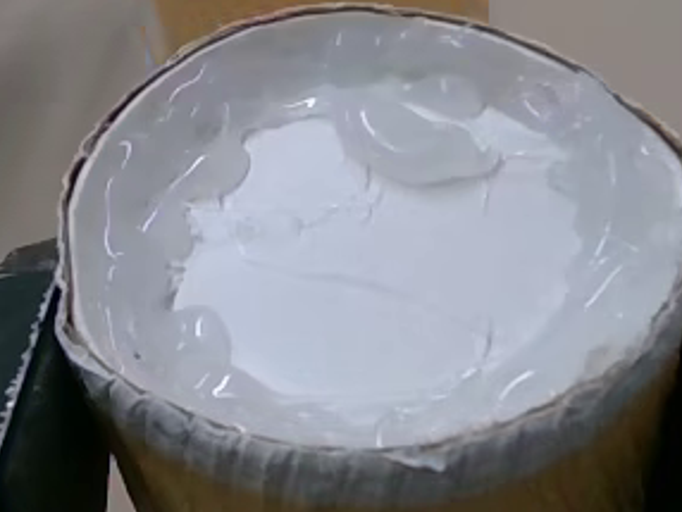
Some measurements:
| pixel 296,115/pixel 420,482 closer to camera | Pixel 420,482 |
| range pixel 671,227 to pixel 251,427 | 0.036 m |
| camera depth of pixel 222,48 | 0.096 m |
